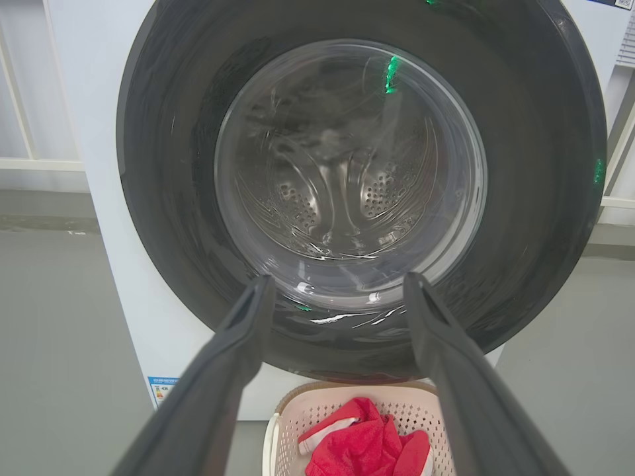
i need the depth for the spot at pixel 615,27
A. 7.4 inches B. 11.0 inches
B

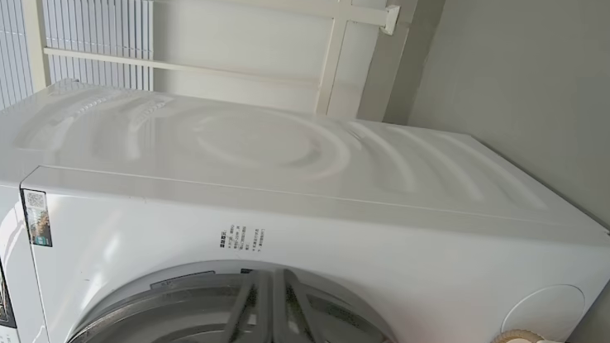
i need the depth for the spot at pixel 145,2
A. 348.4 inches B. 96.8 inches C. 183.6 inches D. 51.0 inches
D

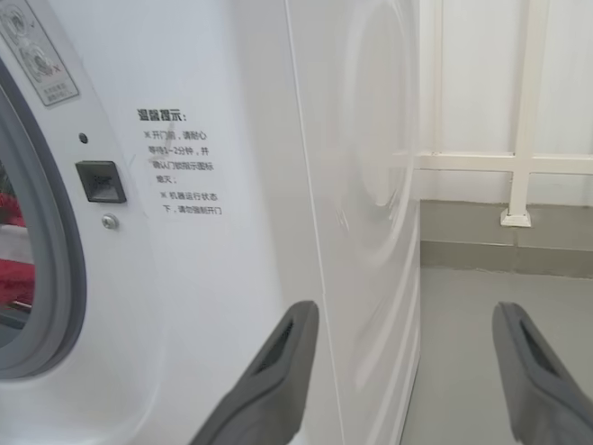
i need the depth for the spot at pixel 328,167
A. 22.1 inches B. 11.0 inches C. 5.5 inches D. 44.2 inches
B

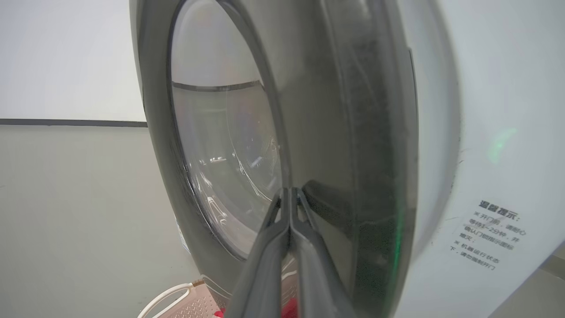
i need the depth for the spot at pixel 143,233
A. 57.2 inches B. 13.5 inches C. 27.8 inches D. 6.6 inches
C

